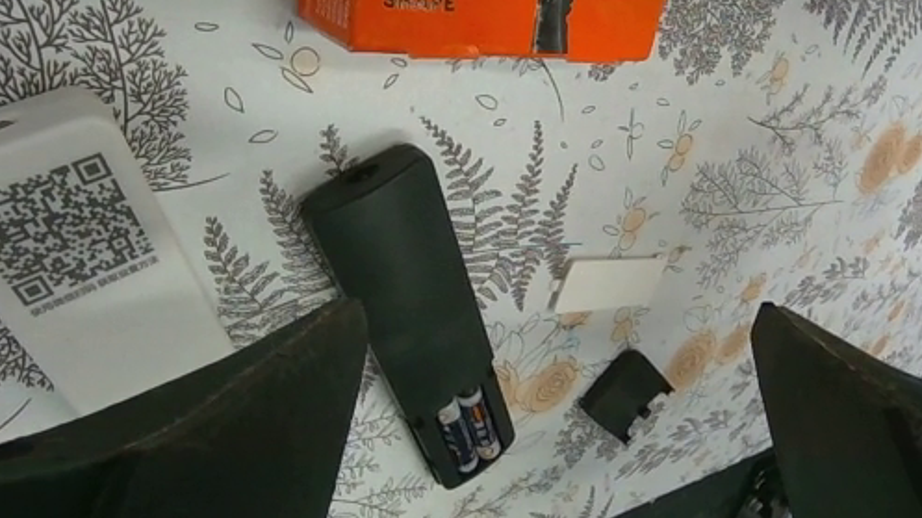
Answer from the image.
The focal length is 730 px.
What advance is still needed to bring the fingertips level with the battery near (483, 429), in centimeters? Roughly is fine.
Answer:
4
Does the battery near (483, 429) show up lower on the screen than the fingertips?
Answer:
yes
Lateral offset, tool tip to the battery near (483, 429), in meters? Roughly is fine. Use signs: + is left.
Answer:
0.03
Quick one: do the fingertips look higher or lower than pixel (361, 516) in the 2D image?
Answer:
higher
